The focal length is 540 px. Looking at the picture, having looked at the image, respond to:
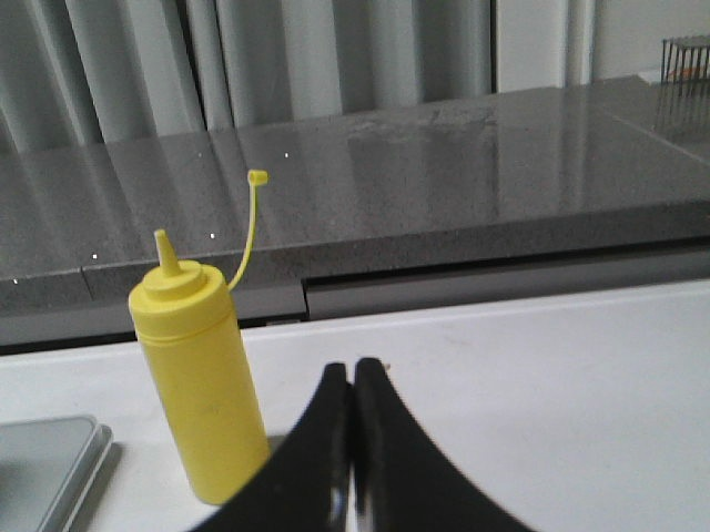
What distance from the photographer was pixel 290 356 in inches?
21.74

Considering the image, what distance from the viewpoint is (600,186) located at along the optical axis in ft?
1.946

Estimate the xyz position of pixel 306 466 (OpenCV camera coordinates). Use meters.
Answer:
(-0.006, 0.029, 0.075)

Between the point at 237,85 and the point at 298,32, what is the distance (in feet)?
0.526

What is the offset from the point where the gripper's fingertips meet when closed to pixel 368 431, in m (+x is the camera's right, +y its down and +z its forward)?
(0.000, -0.004, -0.030)

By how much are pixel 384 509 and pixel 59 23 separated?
123.6 centimetres

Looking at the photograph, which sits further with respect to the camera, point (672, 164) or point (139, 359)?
point (672, 164)

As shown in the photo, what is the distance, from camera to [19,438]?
44.0cm

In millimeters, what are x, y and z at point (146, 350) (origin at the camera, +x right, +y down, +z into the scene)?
(-128, 61, 343)

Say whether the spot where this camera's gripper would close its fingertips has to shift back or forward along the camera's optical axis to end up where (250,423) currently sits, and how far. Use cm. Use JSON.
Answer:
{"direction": "forward", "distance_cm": 27.3}

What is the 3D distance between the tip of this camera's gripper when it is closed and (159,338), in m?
0.249

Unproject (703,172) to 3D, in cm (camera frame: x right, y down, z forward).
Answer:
(37.8, -8.7, 59.2)

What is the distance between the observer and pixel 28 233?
2.263ft

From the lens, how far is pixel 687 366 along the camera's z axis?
1.524 feet

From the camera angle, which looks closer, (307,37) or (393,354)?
(393,354)

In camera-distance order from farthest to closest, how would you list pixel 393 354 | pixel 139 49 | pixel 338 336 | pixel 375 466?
pixel 139 49, pixel 338 336, pixel 393 354, pixel 375 466

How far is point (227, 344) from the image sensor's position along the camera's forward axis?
14.03 inches

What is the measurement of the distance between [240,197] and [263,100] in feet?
1.598

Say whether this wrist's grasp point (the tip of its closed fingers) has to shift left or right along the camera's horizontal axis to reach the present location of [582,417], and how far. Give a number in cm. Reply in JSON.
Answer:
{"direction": "right", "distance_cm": 17.7}

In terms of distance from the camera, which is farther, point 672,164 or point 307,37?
point 307,37

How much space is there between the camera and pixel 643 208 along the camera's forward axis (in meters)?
0.536

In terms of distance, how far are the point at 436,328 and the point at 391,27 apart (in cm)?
73.3

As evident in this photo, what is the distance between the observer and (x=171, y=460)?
44.6 centimetres

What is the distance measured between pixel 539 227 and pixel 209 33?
78.6cm

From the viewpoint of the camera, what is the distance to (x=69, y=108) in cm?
112.1

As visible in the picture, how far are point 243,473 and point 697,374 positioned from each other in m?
0.373

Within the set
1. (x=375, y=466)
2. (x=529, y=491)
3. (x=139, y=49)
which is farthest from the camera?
(x=139, y=49)
